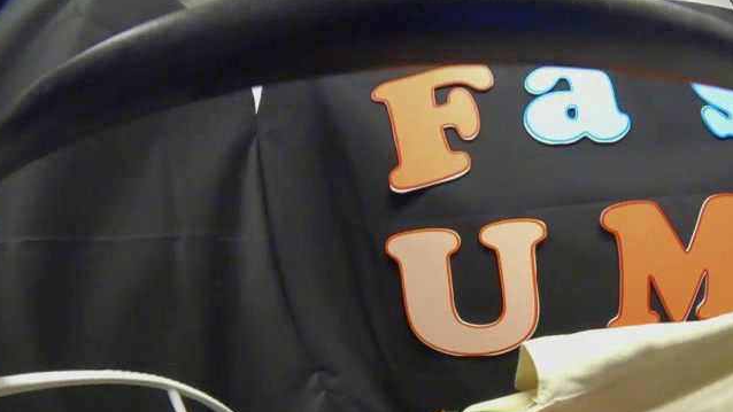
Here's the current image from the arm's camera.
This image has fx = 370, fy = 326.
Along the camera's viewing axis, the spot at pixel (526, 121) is 73.6 centimeters out.
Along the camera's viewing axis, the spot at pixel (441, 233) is 76.1 centimeters out.
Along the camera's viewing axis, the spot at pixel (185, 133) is 70.1 centimeters out.
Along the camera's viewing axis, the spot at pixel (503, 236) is 70.4 centimeters out.
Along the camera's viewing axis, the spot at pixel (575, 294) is 62.8 centimeters out.
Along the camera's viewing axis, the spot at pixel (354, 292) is 86.3 centimeters out.
